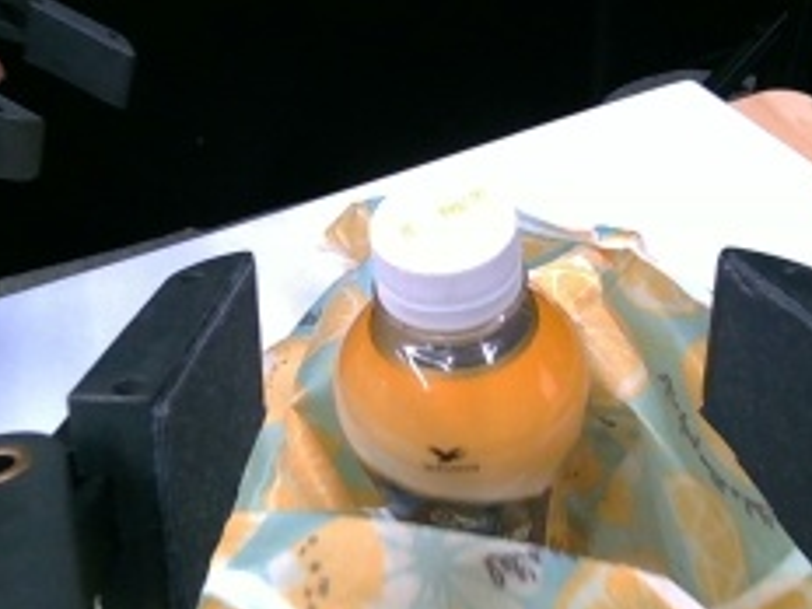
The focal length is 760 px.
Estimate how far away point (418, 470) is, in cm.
15.6
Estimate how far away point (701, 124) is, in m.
0.45
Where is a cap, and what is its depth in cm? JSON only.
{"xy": [442, 232], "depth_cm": 14.7}
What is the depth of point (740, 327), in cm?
9.3
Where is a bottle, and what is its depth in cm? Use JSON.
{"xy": [460, 379], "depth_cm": 15.2}
